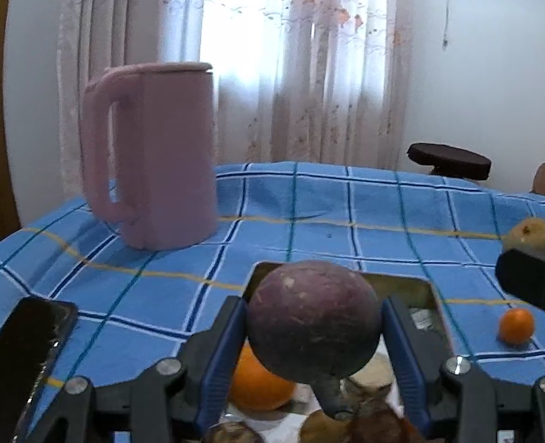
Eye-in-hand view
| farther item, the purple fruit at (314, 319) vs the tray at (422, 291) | The tray |
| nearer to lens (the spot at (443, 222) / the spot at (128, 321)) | The spot at (128, 321) |
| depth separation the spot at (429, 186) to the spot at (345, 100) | 50.4 inches |
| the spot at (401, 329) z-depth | 3.6 inches |
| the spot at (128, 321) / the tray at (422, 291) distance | 9.8 inches |
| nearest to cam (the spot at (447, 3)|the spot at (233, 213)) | The spot at (233, 213) |
